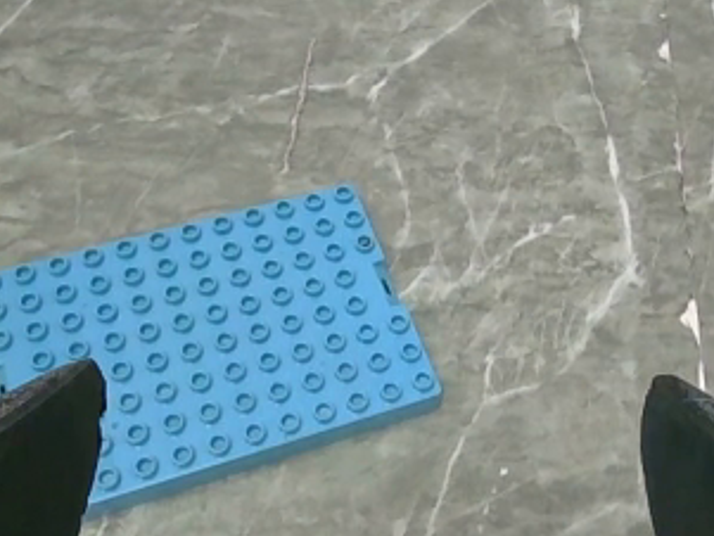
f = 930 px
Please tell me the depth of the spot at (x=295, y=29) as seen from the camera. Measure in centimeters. 57.7 cm.
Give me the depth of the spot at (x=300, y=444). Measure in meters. 0.421 m.
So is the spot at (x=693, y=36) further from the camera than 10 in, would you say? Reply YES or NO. YES.
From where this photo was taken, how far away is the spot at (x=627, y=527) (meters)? 0.417 m.
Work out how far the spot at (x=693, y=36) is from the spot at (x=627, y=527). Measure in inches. 13.2 in.
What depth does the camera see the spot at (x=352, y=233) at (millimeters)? 473 mm.
